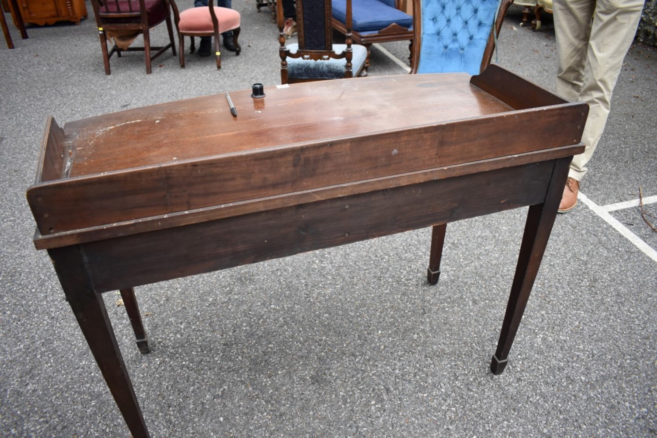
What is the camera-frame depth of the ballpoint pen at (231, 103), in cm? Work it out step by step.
Edges: (227, 92), (235, 117)
Physical size across the view ~ 8.8 cm
Apparent size = sqrt((235 - 227)**2 + (117 - 92)**2) = 26 px
Focal length ~ 480 px
Distance = focal length * physical size / apparent size = 480 * 8.8 / 26 = 162.5 cm
